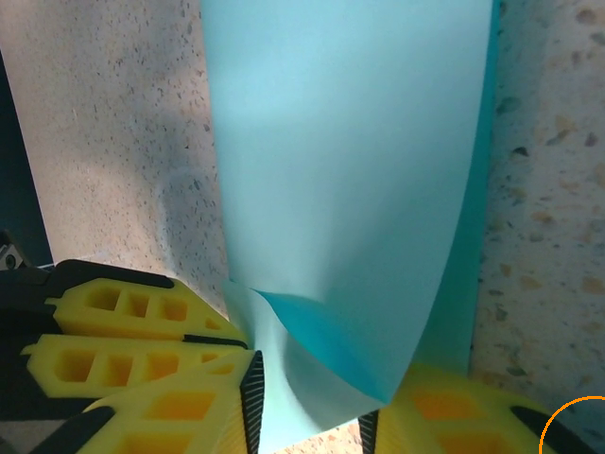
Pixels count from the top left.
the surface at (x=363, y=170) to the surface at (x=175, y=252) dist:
13.3cm
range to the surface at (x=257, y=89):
11.0cm
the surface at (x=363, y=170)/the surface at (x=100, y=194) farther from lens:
the surface at (x=100, y=194)
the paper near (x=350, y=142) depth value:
8.7cm
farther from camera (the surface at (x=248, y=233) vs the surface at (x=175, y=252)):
the surface at (x=175, y=252)
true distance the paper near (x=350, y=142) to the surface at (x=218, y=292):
10.1cm
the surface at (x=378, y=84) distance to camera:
7.8cm
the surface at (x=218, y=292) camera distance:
16.2cm
